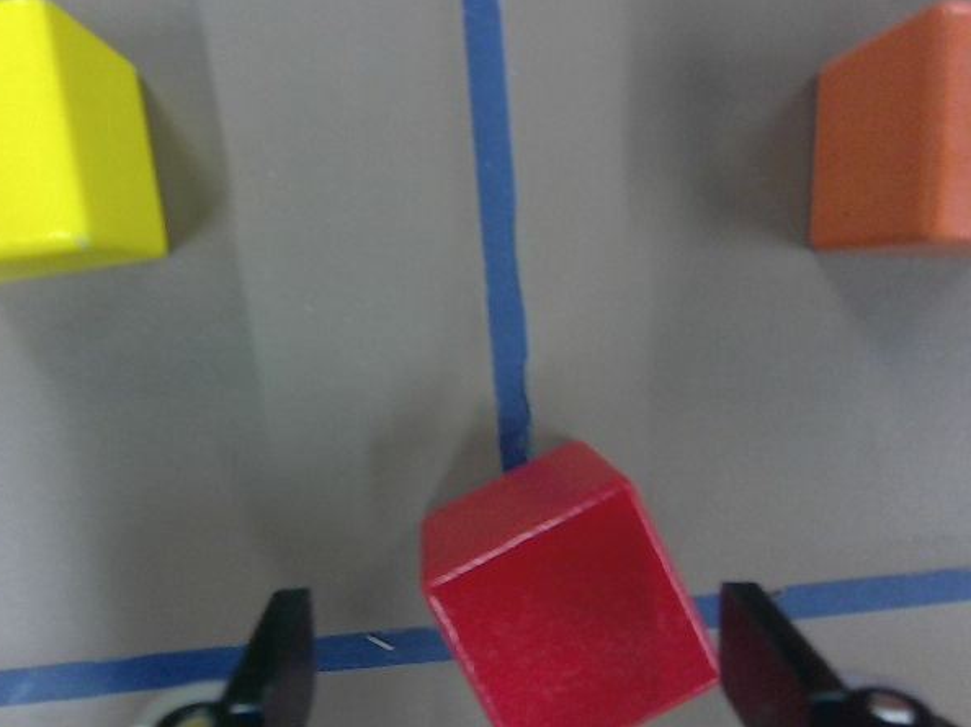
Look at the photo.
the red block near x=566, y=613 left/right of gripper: Right.
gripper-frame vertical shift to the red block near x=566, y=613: 0.6cm down.
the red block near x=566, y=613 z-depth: 17.2cm.
